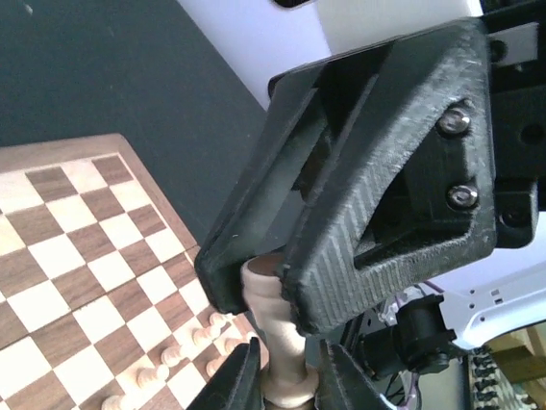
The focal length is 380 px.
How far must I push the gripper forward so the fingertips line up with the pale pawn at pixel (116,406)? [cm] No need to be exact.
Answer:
11 cm
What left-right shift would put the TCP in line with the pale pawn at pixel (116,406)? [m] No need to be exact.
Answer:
left 0.12 m
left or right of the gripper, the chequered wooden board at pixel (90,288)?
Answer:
left
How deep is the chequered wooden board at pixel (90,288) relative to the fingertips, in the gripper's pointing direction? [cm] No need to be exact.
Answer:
17 cm
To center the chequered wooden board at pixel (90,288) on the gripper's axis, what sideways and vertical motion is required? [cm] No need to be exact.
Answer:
left 16 cm / down 10 cm
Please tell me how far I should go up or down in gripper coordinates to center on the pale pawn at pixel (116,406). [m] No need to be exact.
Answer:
down 0.16 m
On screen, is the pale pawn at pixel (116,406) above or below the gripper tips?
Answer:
below
